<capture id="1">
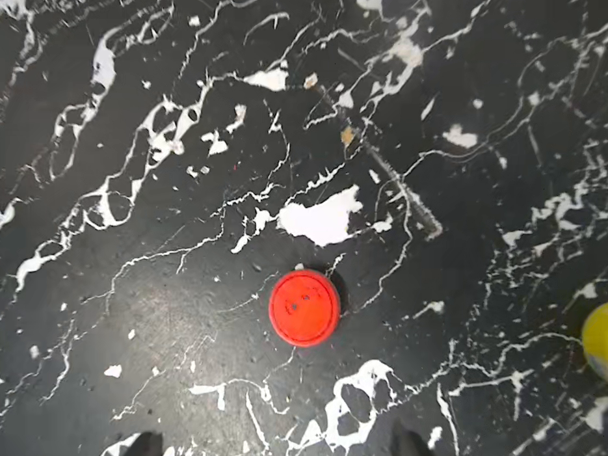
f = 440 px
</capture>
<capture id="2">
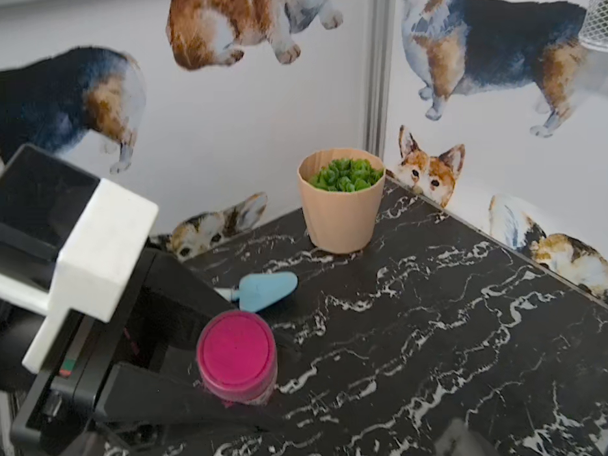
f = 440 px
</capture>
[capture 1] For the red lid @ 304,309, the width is 3.4 centimeters.
